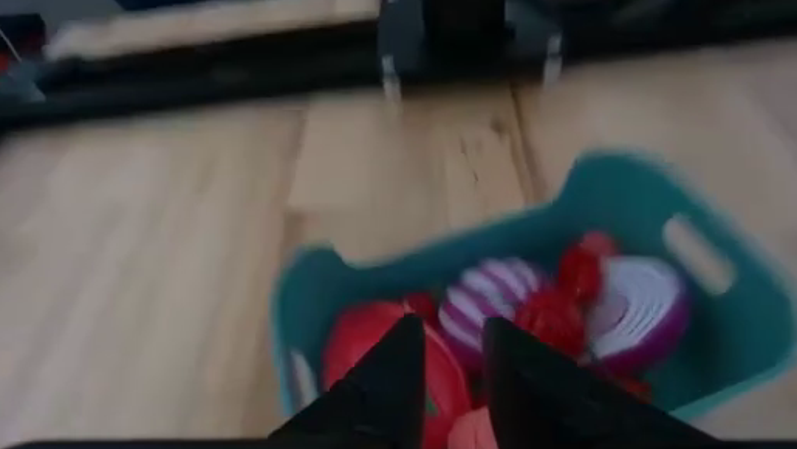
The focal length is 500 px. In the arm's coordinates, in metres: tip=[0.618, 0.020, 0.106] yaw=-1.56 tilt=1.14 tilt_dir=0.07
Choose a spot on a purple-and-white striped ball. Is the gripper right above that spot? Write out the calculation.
Purple-and-white striped ball: pixel (486, 294)
Going straight down, the gripper lands at: (466, 442)
Gap right in the picture ≈ 0.013 m
Gap up in the picture ≈ 0.054 m
Picture right, in the arm's axes = (cos(yaw), sin(yaw)) = (cos(-1.56), sin(-1.56)) = (0.011, -1.000)
Picture up, in the arm's axes = (-sin(yaw), cos(yaw)) = (1.000, 0.011)
Move = gap right * picture right + gap up * picture up = 0.013 * (0.011, -1.000) + 0.054 * (1.000, 0.011) = (0.054, -0.012) m
Target = tip + move = (0.618, 0.020) + (0.054, -0.012) = (0.672, 0.008) m
Distance to move = sqrt(0.054^2 + (-0.012)^2) = 0.055 m
Lined up (within 0.02 m)? 0.055 >= 0.02, so no
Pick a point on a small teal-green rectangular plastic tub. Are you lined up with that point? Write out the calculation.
Small teal-green rectangular plastic tub: pixel (738, 281)
Going straight down, the gripper lands at: (466, 442)
Gap right in the picture ≈ 0.093 m
Gap up in the picture ≈ 0.045 m
Picture right, in the arm's axes = (cos(yaw), sin(yaw)) = (cos(-1.56), sin(-1.56)) = (0.011, -1.000)
Picture up, in the arm's axes = (-sin(yaw), cos(yaw)) = (1.000, 0.011)
Move = gap right * picture right + gap up * picture up = 0.093 * (0.011, -1.000) + 0.045 * (1.000, 0.011) = (0.046, -0.093) m
Target = tip + move = (0.618, 0.020) + (0.046, -0.093) = (0.664, -0.073) m
Distance to move = sqrt(0.046^2 + (-0.093)^2) = 0.104 m
Lined up (within 0.02 m)? 0.104 >= 0.02, so no
